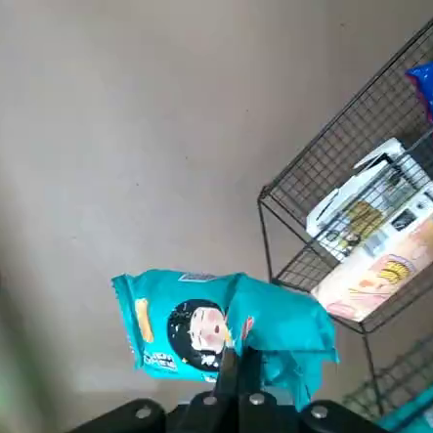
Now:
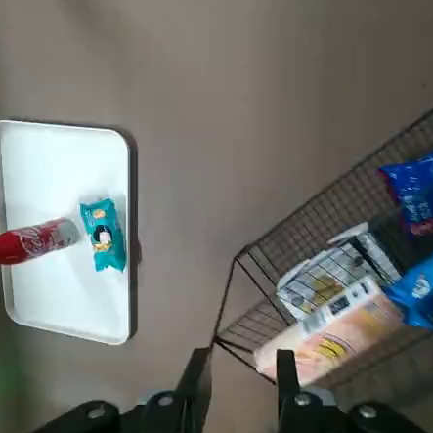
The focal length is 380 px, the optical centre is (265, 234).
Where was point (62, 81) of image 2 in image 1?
[16, 29]
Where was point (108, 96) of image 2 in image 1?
[78, 39]
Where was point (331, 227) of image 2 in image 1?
[355, 150]
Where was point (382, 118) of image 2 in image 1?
[399, 16]
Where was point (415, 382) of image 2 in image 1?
out of view
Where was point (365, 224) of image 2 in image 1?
[393, 139]
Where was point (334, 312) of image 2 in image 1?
[399, 228]
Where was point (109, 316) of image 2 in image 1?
hidden
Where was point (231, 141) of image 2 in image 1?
[230, 70]
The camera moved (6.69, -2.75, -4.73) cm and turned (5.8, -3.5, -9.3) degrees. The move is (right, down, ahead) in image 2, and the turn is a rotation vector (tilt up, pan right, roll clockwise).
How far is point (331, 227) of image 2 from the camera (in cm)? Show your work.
Same point in image 1: (355, 150)
Lens distortion: small
Without the rotation = (355, 150) rotated by (-5.8, 3.5, 9.3) degrees = (388, 206)
Disparity in x = 388 - 331 = 57 px
Pixels from centre = 388 - 265 = 123 px
Depth = (focal length × move right - pixels from centre × move ahead) / disparity = (380 × 6.69 - 123 × (-4.73)) / 57 = (2542.2 - (-581.79)) / 57 = 3123.99 / 57 = 54.8 cm
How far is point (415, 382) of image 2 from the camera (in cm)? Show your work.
Same point in image 1: out of view, so can't triangulate
Depth by eye ≈ 57.0 cm
